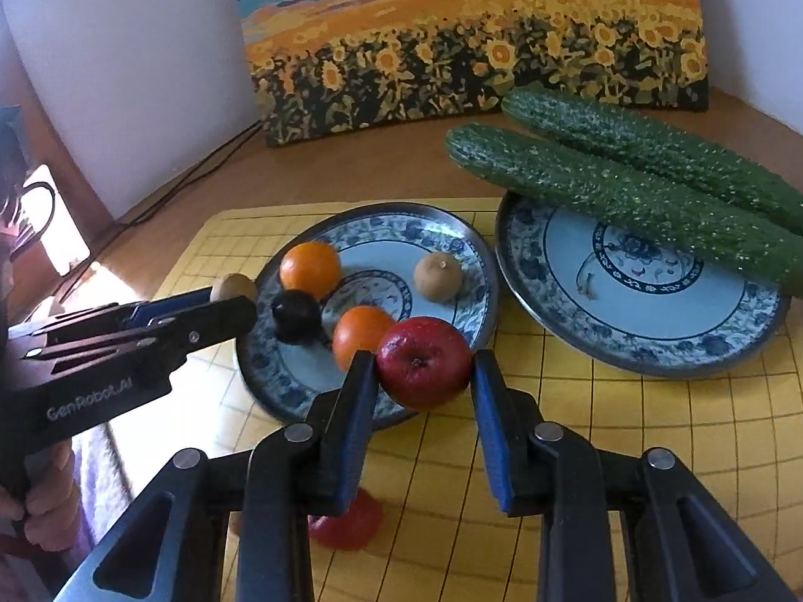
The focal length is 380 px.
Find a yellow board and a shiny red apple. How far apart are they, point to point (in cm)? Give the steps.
Yellow board: pixel (447, 572), depth ≈ 10.8 cm
Shiny red apple: pixel (423, 359), depth ≈ 10.6 cm
Offset across the image ≈ 9.0 cm
Depth offset = 10.8 − 10.6 = 0.2 cm
Total distance = √(offset across the image² + depth offset²) = √(9.0² + 0.2²) = 9.0 cm
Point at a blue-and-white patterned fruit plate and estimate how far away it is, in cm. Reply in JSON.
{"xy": [648, 310], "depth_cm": 16.0}
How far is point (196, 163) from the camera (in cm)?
45.5
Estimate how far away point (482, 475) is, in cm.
13.4
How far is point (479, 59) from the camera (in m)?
0.317
